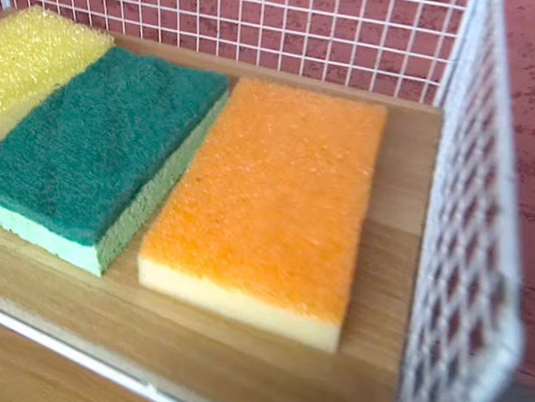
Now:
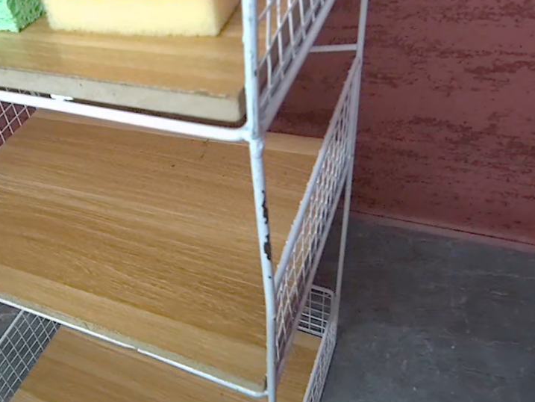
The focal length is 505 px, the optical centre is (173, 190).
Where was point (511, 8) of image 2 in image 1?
[519, 165]
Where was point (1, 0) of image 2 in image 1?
[91, 250]
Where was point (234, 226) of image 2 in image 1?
hidden
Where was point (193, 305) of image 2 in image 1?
out of view
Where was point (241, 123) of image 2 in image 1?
out of view
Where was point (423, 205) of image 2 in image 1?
hidden
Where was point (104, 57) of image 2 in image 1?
[211, 357]
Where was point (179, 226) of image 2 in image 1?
hidden
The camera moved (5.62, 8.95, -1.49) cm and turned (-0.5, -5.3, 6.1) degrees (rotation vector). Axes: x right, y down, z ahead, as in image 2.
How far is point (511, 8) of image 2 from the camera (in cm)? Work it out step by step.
In image 1: (519, 165)
Lens distortion: small, but non-square pixels can throw off triangulation
Depth by eye ≈ 44.8 cm
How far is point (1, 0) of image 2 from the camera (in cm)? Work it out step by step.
In image 1: (91, 250)
Lens distortion: small, but non-square pixels can throw off triangulation
Depth by eye ≈ 19.6 cm
